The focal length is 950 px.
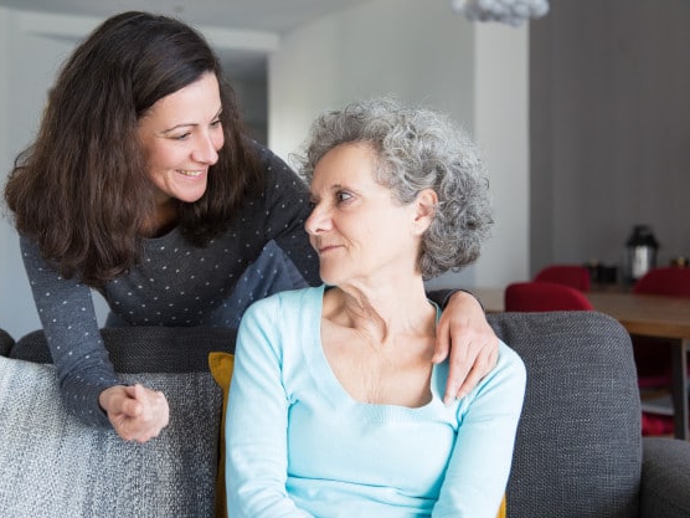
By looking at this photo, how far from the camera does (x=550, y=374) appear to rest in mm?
1843

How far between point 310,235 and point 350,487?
419 mm

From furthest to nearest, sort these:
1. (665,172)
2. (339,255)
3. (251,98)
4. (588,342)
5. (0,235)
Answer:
1. (251,98)
2. (0,235)
3. (665,172)
4. (588,342)
5. (339,255)

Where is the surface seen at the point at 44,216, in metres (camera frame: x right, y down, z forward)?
(-0.55, -0.08, 1.72)

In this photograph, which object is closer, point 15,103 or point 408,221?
point 408,221

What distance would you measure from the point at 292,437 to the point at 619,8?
5556mm

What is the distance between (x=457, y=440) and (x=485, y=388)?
0.10 meters

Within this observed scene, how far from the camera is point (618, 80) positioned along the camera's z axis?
6.43 metres

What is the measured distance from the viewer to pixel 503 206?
6.66m

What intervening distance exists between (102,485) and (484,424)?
72 cm

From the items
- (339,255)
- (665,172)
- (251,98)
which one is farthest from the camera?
(251,98)

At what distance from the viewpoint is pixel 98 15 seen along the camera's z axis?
833cm

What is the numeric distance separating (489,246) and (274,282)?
449 centimetres

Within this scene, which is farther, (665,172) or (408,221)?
(665,172)

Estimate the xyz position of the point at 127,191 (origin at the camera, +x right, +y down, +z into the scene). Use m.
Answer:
(-0.40, -0.12, 1.73)

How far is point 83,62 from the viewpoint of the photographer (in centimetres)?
174

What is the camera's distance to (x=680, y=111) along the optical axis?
19.7 feet

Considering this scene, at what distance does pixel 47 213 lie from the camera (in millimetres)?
1725

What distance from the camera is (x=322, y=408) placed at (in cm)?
157

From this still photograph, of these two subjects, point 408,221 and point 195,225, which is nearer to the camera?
point 408,221

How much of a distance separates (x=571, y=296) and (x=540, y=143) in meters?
3.46

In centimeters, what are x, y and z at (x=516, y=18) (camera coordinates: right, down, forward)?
(90, -126, 496)

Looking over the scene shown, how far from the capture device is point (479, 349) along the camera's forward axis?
1532mm
